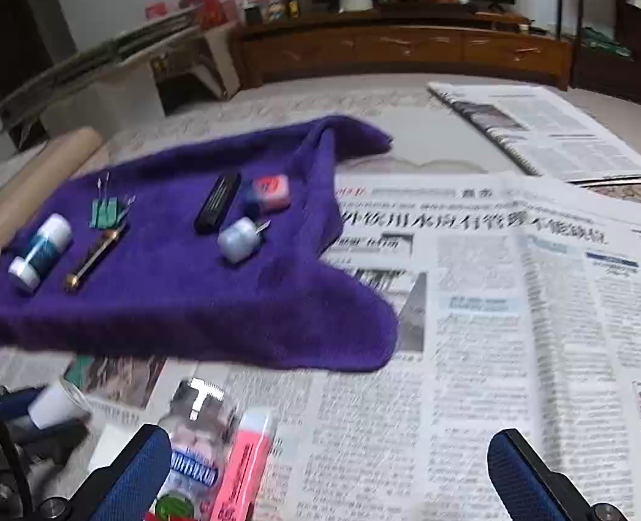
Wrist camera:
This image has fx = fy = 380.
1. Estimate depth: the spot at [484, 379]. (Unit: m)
Close to 0.167 m.
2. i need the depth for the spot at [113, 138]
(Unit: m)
The camera is 0.583 m from the spot at [113, 138].
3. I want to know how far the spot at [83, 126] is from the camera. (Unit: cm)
Maybe 136.2 cm.
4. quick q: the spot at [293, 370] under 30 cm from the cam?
Yes.
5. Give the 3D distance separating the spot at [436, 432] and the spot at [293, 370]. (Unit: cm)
~8.0 cm
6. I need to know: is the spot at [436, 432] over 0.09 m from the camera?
Yes.
